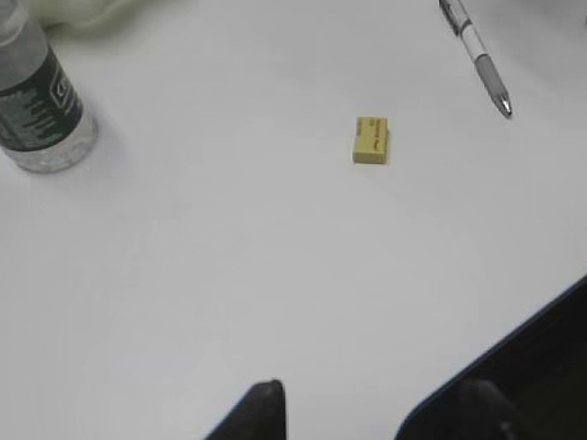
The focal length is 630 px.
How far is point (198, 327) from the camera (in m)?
0.364
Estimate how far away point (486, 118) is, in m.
0.440
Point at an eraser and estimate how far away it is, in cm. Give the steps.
Position in the image: (373, 141)
Edge pixels: (355, 140), (388, 140)
Size in pixels = 388 - 355 = 33 px
Physical size ~ 2.2 cm
Depth = focal length * physical size / size in pixels = 630 * 2.2 / 33 = 42.0 cm
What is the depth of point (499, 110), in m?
0.444
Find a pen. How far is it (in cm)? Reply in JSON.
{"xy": [477, 50], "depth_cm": 47.3}
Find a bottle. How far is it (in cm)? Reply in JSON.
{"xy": [17, 89], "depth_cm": 36.2}
